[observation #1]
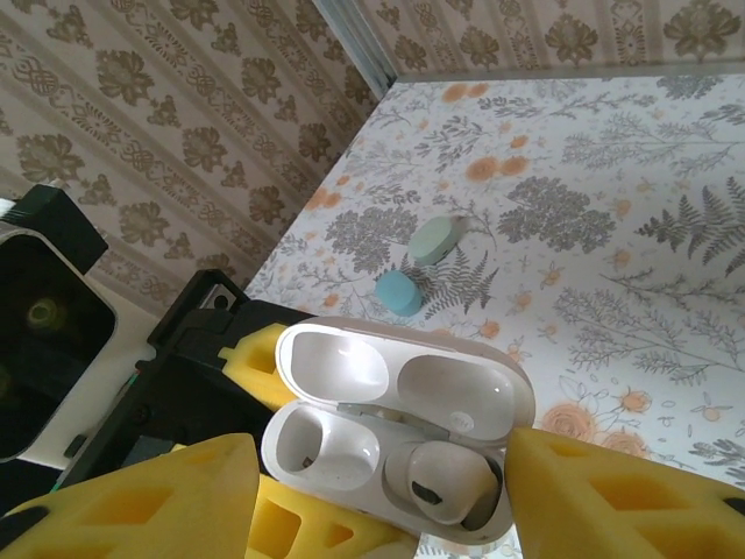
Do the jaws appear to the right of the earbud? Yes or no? no
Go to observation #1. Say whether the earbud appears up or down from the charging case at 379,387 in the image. down
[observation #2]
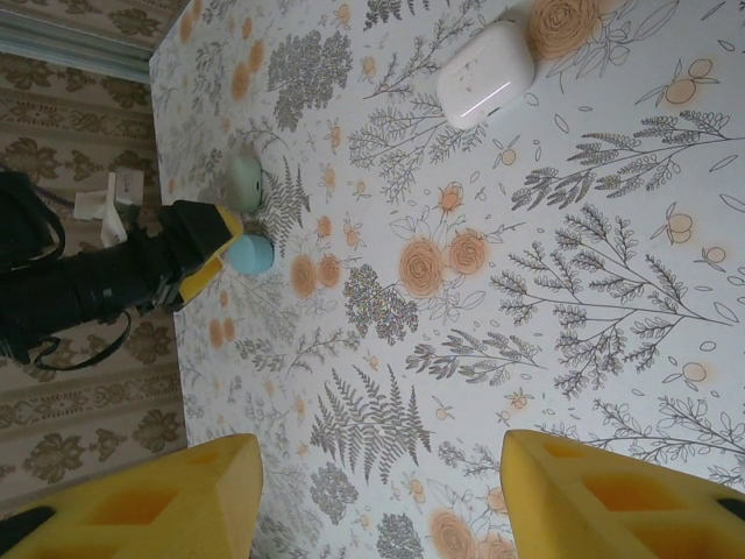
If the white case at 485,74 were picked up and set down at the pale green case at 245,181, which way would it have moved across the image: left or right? left
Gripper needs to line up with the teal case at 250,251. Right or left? left
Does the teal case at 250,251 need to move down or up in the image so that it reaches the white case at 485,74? up
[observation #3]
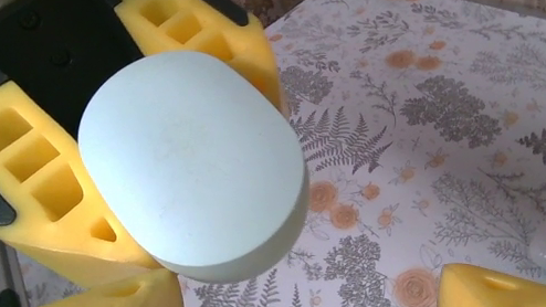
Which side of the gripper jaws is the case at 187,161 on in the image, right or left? left
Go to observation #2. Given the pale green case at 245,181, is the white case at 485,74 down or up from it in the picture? up
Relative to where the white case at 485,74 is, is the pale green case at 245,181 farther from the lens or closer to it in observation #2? farther
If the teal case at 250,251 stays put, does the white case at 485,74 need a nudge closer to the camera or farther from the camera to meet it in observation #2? farther
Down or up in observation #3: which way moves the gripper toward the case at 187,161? up
